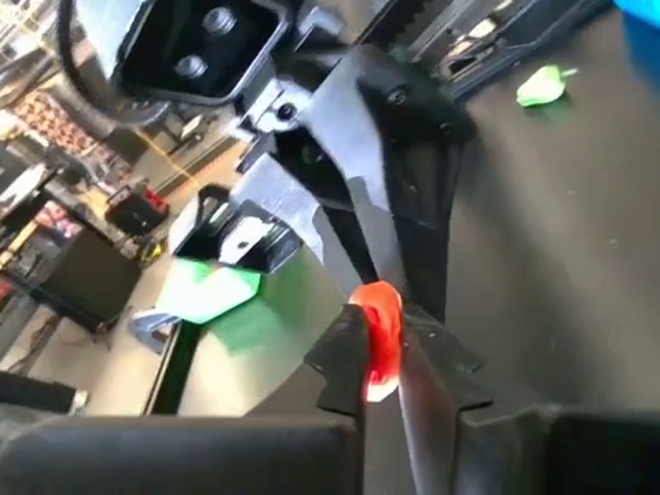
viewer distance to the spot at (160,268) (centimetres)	353.9
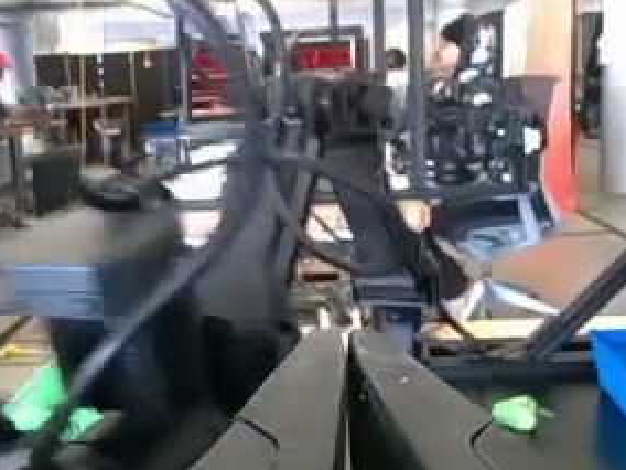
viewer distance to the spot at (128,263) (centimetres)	24.1
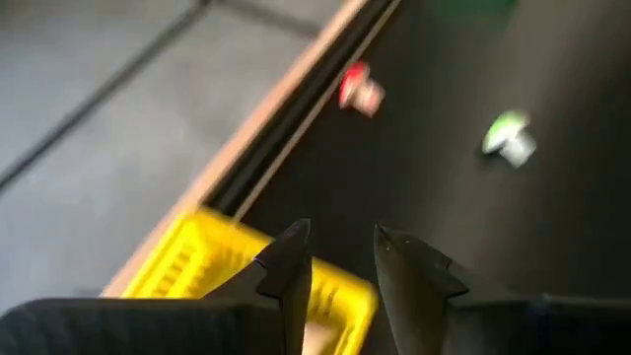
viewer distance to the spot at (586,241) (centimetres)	20.8
